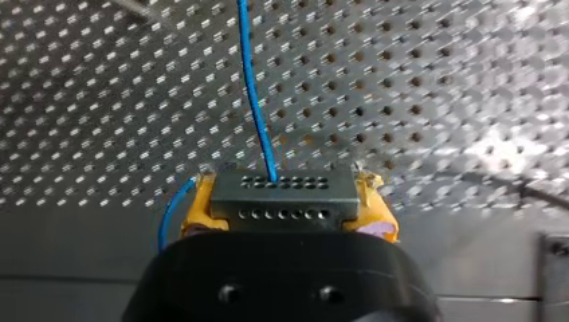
> If I'm looking through this camera, how far away is the point at x=126, y=289? No need to be exact. Tell me briefly.
Approximately 34cm.
> What's the as-the-crow-flies distance from the point at x=156, y=47 to the point at x=126, y=289? No need to be exact. Tell me briefly.
Somewhere around 20cm.
> Distance from the point at x=419, y=191 to the point at x=524, y=179? No need to be exact. Tell me briefly.
Estimated: 7cm.
